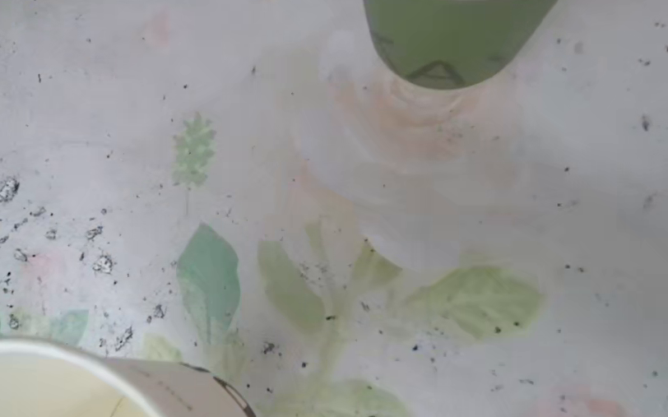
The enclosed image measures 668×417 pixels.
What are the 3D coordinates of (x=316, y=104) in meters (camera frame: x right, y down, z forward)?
(-0.011, -0.045, 0.266)

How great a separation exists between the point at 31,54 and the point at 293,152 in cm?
15.7

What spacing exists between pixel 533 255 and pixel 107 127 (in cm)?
20.7

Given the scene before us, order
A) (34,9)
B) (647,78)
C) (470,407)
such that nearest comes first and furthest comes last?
(470,407) < (647,78) < (34,9)

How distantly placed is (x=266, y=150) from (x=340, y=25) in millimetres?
66

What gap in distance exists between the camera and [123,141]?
26.9cm

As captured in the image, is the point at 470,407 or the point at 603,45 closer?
the point at 470,407

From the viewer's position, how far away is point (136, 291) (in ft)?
0.833

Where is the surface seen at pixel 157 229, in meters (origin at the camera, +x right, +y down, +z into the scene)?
(-0.088, 0.010, 0.259)

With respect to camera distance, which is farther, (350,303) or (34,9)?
(34,9)

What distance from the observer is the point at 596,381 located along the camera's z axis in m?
0.236

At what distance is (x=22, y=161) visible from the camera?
271 mm

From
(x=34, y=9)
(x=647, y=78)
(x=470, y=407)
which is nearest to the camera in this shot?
(x=470, y=407)

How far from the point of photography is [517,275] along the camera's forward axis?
0.806 feet

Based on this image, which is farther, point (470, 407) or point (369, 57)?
point (369, 57)

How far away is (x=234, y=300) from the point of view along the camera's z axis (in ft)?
0.822

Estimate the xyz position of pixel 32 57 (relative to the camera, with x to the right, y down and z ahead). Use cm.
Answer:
(-16.7, -7.8, 28.3)

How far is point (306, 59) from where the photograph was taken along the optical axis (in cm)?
27.0

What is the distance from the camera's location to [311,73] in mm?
269

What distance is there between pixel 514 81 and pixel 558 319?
0.096 metres

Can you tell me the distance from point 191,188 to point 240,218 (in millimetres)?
29

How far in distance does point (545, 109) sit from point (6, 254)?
264mm

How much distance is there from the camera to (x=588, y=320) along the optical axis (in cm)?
24.1
